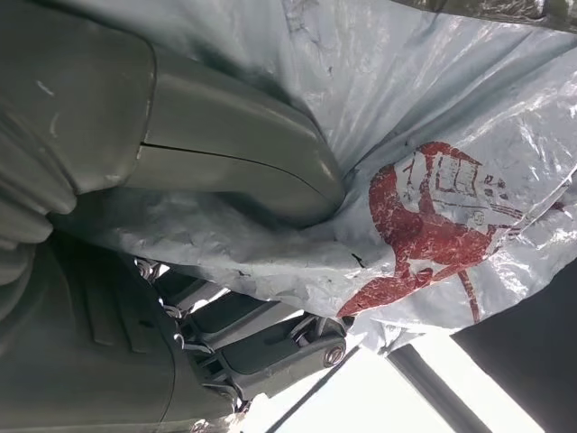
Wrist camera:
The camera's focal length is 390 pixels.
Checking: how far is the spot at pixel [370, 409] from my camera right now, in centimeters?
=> 271.6 cm.
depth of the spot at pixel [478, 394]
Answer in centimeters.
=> 237.4 cm.
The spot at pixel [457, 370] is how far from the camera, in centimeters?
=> 249.5 cm.
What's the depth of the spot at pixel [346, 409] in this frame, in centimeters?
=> 281.9 cm.
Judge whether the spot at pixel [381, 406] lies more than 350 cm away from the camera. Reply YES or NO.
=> NO.
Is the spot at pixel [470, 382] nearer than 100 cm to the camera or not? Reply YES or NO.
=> NO.
